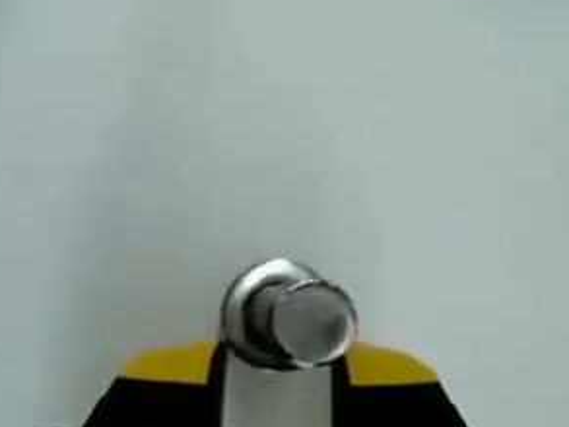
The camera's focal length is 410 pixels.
the large bolt @ (x=290, y=315) camera depth (centimeters) = 8
the surface at (x=100, y=165) vs the surface at (x=389, y=361) nearer = surface at (x=389, y=361)
lens-to-surface at (x=162, y=226) distance (centimeters) = 14
